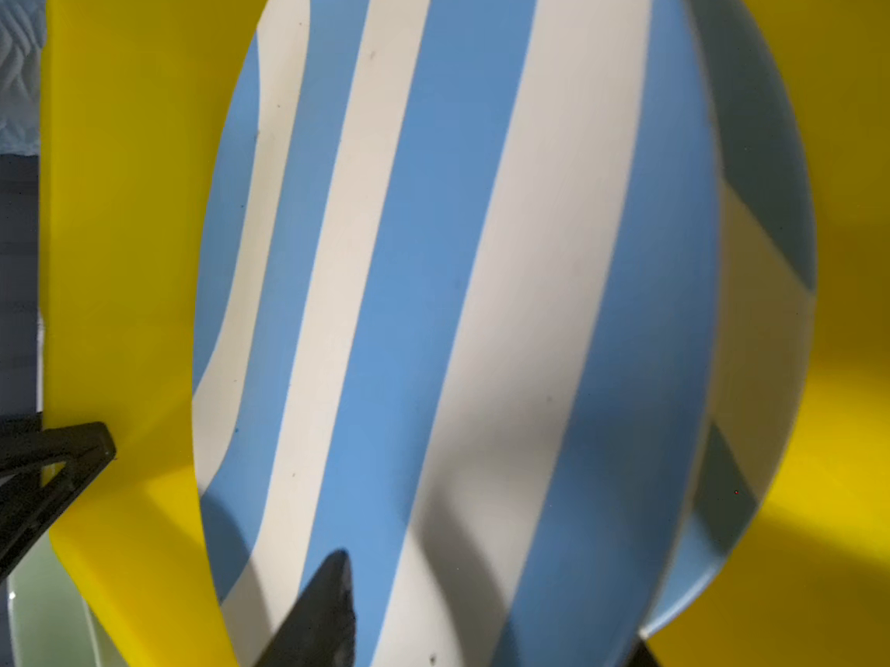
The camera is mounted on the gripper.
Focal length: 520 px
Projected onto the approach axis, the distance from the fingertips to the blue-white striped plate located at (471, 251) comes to 2.1 centimetres.
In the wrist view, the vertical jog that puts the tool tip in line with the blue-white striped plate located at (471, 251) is 5.2 centimetres up.
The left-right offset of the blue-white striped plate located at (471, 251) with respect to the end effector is 0.4 centimetres right.
